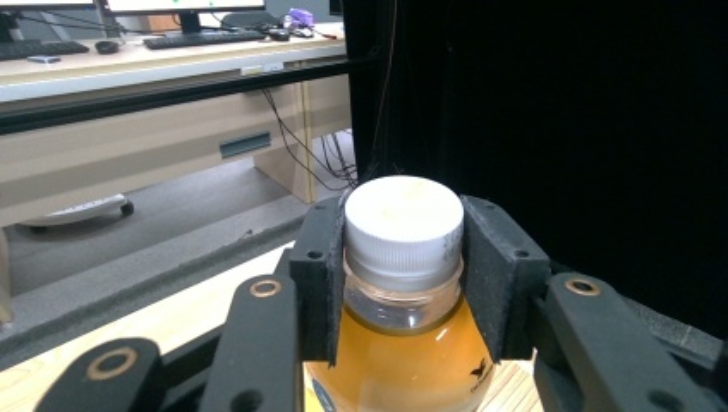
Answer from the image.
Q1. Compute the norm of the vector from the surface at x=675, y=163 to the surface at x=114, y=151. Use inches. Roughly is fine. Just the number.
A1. 66

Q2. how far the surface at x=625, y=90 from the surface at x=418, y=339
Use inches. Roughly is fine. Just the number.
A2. 48

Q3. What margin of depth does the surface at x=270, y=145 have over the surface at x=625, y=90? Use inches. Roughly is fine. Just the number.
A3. 23

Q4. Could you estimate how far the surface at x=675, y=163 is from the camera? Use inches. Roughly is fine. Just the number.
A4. 39

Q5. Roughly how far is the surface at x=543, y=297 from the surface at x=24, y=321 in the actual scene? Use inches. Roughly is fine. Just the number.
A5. 65

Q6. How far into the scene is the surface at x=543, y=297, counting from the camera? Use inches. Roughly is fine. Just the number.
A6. 3

